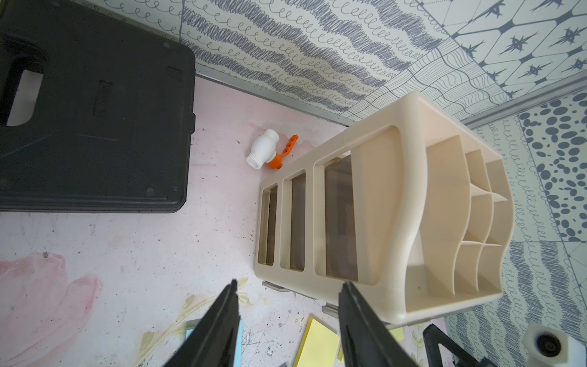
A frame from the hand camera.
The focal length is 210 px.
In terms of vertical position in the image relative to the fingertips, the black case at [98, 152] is further up.
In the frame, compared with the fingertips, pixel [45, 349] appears lower.
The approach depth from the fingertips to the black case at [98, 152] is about 15.0 cm.
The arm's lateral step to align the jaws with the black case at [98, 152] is 20.7 cm left.
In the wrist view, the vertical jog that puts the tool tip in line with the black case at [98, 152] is 1.1 cm up.
